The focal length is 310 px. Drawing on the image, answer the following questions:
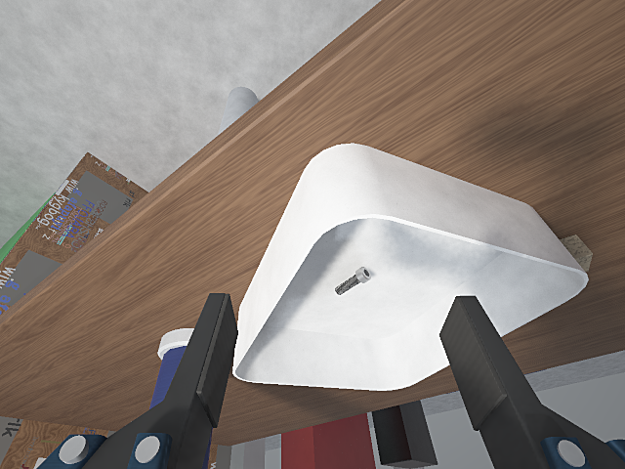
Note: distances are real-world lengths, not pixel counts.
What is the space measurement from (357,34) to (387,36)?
0.016 m

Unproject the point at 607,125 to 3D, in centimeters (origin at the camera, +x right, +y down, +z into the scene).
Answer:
(20.9, -7.7, 21.9)

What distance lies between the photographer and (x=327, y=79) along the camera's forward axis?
0.602 feet

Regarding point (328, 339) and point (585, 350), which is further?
point (585, 350)

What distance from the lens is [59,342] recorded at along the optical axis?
0.400 metres

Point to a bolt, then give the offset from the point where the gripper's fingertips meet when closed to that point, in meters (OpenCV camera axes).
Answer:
[353,280], offset (0.032, 0.020, 0.211)

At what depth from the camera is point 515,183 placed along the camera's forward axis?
25.2 cm

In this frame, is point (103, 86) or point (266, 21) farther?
point (103, 86)

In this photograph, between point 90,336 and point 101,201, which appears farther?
point 101,201

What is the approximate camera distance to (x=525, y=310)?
28.2 centimetres

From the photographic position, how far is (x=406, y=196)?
0.191 m

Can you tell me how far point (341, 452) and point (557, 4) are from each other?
175.1 centimetres

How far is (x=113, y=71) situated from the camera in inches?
33.71

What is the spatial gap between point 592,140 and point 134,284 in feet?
1.371

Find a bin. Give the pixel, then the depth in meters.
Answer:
(401, 267), 0.323 meters

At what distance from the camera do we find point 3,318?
0.372m

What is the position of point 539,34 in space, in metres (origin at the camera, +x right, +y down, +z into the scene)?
(0.127, -0.112, 0.173)

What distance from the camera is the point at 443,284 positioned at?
1.159 ft
